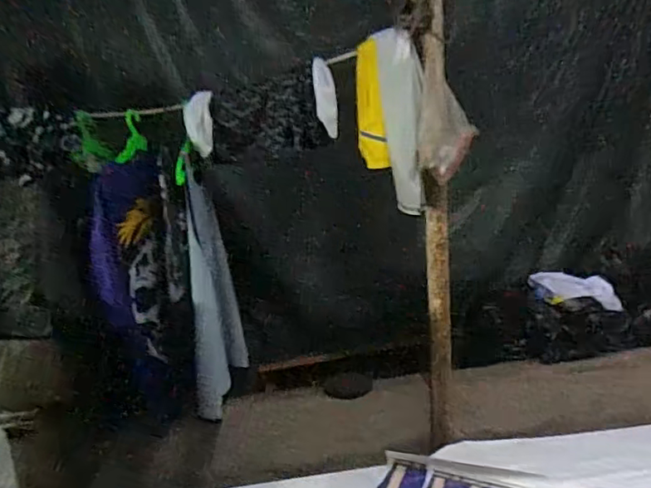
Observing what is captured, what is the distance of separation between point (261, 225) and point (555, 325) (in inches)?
41.66

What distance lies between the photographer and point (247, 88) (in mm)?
1435

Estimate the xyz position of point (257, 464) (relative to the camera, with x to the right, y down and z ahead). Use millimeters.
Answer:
(-200, 652, 1660)

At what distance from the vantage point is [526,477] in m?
1.153

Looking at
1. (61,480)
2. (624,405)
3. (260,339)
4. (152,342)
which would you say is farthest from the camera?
(624,405)

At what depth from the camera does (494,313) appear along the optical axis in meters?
2.131

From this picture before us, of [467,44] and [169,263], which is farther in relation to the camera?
[467,44]

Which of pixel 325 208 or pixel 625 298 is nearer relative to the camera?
pixel 325 208

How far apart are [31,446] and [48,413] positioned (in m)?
0.085

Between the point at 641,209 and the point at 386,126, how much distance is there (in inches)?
45.36

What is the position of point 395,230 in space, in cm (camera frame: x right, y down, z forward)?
(20.4, -4.0, 162.5)

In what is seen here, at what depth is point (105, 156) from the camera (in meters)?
1.428

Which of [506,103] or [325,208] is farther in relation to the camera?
[506,103]

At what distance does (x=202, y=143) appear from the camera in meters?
1.443

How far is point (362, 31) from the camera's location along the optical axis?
1437mm

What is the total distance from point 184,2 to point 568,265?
1602 millimetres

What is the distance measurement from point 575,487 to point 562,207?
3.995ft

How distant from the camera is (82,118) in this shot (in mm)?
1421

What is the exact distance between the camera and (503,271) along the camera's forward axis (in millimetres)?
2123

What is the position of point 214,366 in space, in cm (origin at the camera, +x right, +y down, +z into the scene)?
(-30.7, 34.0, 155.8)

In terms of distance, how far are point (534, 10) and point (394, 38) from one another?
0.820 metres

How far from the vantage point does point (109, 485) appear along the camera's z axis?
56.29 inches

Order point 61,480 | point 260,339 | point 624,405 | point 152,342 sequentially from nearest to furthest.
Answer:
point 61,480 → point 152,342 → point 260,339 → point 624,405
